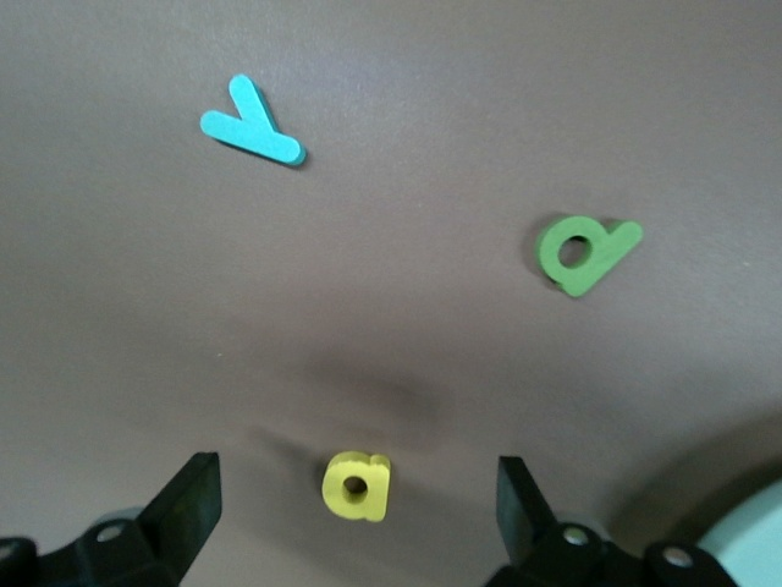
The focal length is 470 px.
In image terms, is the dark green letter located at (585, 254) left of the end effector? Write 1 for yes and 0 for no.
0
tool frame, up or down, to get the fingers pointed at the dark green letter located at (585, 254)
Up
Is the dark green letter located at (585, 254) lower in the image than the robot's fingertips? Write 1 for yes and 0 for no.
0
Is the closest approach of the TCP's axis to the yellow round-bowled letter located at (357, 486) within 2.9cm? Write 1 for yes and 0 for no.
1
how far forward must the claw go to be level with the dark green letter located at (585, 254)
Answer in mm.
Approx. 6mm
